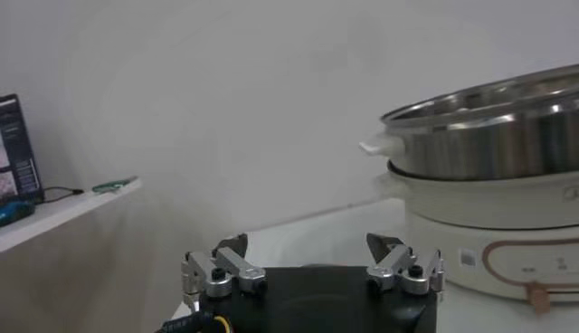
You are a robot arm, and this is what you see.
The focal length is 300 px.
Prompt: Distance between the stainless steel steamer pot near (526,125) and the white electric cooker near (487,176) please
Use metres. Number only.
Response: 0.059

